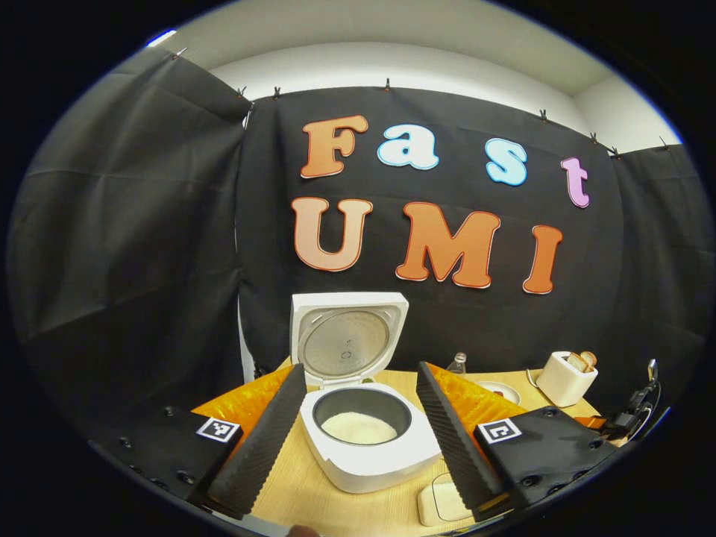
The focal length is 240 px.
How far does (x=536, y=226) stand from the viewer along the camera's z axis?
28.27 inches

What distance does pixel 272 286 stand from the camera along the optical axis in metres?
1.01

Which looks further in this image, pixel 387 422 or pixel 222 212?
pixel 222 212

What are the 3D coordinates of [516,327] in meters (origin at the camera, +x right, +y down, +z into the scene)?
(0.635, 0.264, 0.776)

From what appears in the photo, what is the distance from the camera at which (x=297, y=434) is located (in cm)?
43.6

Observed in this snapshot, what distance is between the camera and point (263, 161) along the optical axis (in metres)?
0.90

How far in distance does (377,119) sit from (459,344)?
1068 millimetres

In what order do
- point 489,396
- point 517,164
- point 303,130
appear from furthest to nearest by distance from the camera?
point 303,130
point 517,164
point 489,396

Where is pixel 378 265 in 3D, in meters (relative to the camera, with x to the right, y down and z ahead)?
(0.074, -0.011, 0.858)

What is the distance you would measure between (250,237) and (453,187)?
2.791 feet

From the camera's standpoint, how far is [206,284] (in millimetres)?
795

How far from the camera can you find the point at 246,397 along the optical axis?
0.315 feet

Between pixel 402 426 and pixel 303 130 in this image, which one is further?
pixel 303 130

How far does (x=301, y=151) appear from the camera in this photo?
85.9 centimetres

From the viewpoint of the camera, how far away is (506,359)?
0.80 meters

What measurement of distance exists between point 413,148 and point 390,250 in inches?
18.10

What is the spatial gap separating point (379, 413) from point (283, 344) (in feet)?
2.38

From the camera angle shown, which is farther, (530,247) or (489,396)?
(530,247)

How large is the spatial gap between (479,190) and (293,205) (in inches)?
28.28

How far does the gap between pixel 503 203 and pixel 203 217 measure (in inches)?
44.38

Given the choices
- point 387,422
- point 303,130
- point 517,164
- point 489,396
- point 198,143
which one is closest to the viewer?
point 489,396

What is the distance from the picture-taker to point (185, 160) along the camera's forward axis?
595 millimetres

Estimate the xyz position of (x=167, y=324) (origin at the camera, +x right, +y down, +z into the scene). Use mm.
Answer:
(-642, 208, 591)
